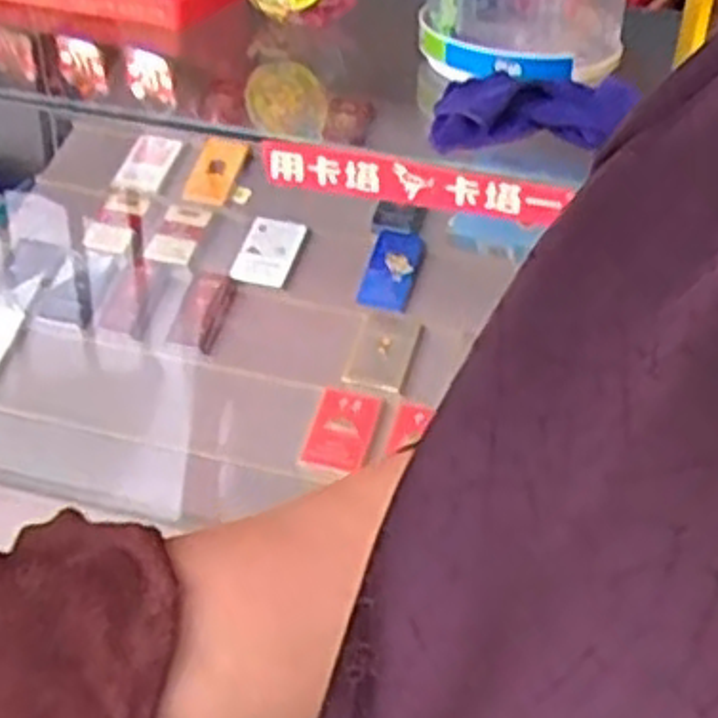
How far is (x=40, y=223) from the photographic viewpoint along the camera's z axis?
1.531m

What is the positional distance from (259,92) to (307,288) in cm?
23.8

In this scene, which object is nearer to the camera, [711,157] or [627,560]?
[627,560]

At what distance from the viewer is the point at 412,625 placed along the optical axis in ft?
0.834

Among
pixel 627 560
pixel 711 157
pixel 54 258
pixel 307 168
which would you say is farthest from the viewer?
pixel 54 258

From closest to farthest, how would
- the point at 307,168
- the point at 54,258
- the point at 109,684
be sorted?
the point at 109,684 < the point at 307,168 < the point at 54,258

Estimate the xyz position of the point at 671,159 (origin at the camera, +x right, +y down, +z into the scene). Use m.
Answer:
(0.081, -0.052, 0.273)

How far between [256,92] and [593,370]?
1.028 m

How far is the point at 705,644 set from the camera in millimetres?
201

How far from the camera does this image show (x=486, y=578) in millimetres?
243

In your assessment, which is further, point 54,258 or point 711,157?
point 54,258

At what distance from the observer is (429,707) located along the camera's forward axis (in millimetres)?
238

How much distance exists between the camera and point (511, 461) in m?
0.257

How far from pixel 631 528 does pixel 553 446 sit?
0.036m

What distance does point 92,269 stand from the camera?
4.324 feet

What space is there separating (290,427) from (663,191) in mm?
998

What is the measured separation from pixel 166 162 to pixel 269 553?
1.225 m

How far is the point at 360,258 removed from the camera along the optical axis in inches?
52.15

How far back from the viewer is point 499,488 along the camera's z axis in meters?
0.255

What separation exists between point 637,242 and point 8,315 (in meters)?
1.135

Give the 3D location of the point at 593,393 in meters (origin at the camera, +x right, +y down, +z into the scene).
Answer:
(0.055, 0.008, 0.251)

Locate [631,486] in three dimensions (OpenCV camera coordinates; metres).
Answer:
(0.057, 0.027, 0.225)

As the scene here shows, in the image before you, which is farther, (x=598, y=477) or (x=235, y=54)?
(x=235, y=54)
